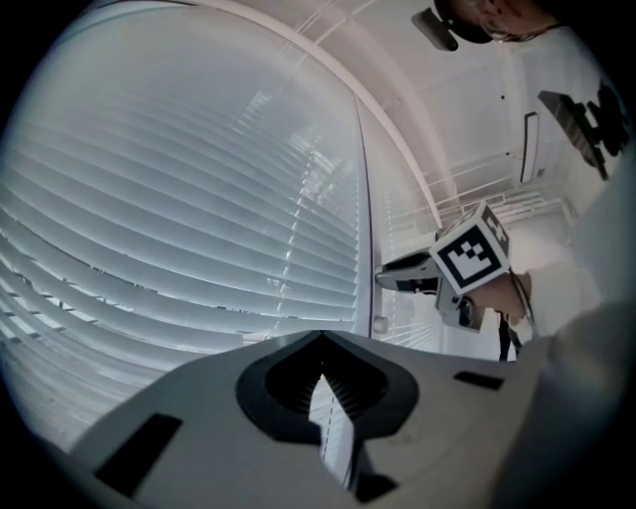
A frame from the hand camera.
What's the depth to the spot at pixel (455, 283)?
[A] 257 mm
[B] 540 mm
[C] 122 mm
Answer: C
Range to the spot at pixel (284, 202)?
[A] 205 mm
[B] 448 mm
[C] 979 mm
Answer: A
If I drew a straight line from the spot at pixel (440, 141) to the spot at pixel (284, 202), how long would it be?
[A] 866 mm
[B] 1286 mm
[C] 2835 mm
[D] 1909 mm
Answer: C
